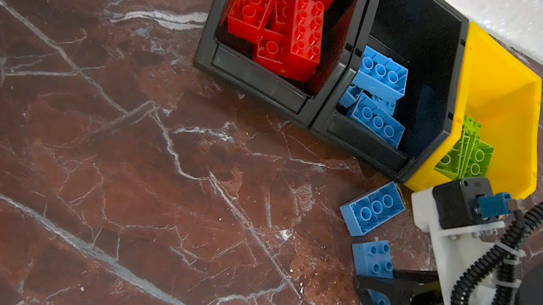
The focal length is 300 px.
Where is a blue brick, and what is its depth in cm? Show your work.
Position in the image: (368, 211)
Edges: (365, 194), (380, 224)
Span in the image = sqrt((380 - 365)^2 + (224 - 194)^2) = 34 px
Physical span ≈ 3.3 cm
Depth = focal length * physical span / span in the image = 300 * 3.3 / 34 = 29.1 cm
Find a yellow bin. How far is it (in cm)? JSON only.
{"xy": [498, 86], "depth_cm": 38.1}
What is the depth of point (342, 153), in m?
0.339
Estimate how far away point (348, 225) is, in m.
0.313
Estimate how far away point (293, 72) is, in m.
0.311
